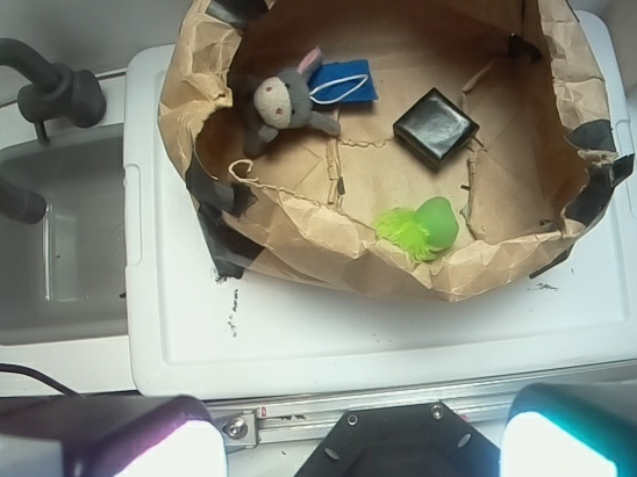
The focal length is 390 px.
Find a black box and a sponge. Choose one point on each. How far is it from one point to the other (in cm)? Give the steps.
Black box: at (435, 128), depth ~ 27.7 cm
Sponge: at (341, 78), depth ~ 27.7 cm
Offset in the image plane ~ 7.8 cm
Depth offset = 27.7 - 27.7 = 0.0 cm
Straight-line distance = sqrt(offset in the image plane**2 + depth offset**2) = sqrt(7.8**2 + 0.0**2) = 7.8 cm
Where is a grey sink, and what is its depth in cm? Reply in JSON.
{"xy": [54, 254], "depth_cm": 30.2}
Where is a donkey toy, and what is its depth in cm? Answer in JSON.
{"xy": [280, 103], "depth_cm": 25.7}
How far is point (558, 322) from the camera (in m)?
0.282
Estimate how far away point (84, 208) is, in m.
0.305
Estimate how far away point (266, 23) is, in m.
0.270
